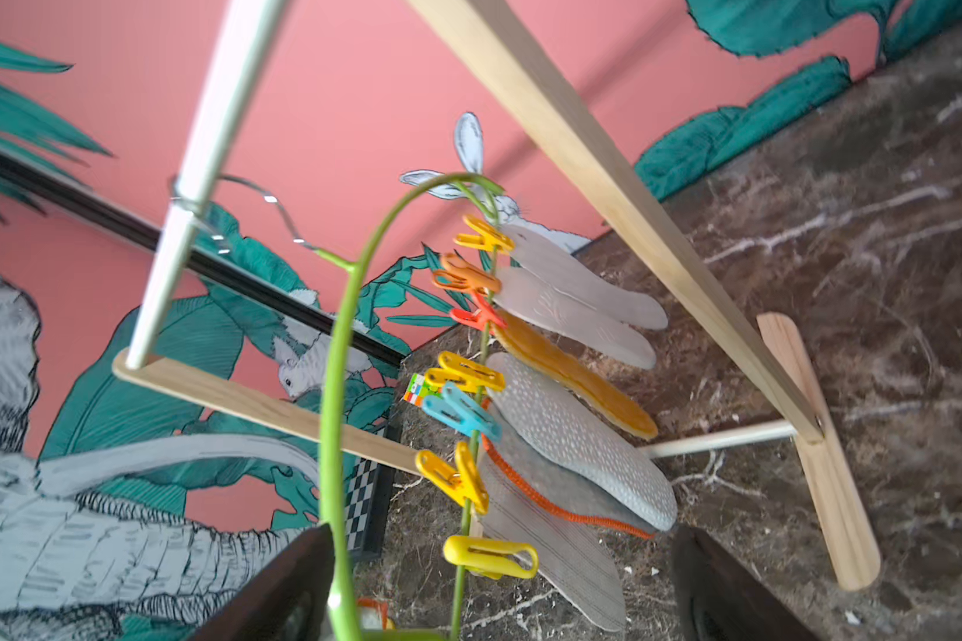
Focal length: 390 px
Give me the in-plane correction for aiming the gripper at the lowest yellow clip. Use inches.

left by 0.2, then down by 4.4

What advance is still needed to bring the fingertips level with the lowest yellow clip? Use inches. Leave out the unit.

2.9

